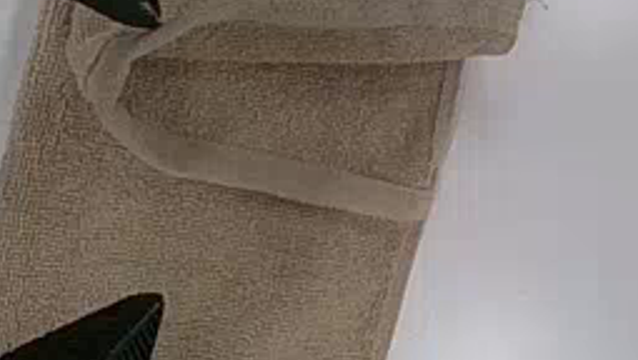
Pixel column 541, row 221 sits 27.4 cm from the camera.
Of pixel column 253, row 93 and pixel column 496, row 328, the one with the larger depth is pixel column 496, row 328.
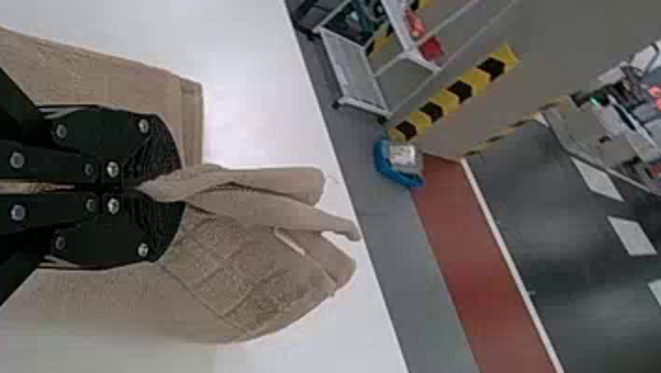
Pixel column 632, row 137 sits 782.7 cm from the camera.
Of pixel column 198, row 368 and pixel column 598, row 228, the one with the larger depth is pixel column 598, row 228.
